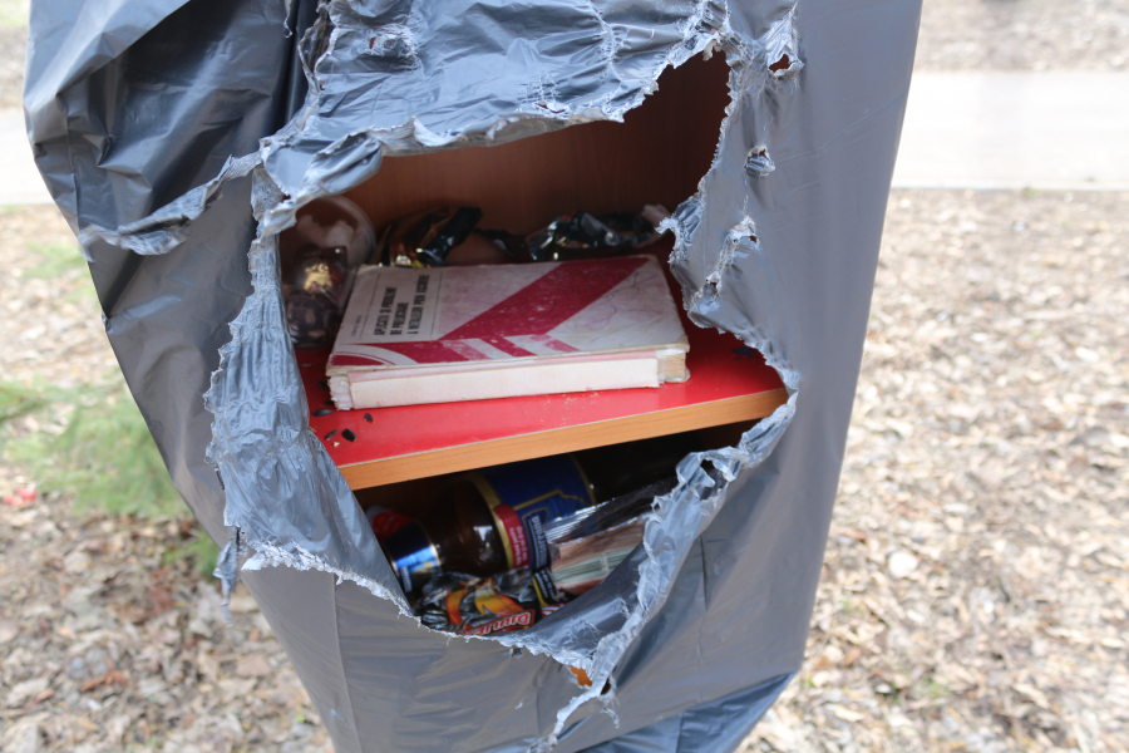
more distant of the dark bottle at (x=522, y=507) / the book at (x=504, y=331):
the dark bottle
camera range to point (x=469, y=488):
63.5 cm
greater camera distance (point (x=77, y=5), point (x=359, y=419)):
point (x=359, y=419)
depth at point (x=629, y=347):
49.1 cm
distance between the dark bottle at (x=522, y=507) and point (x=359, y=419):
15.2 cm
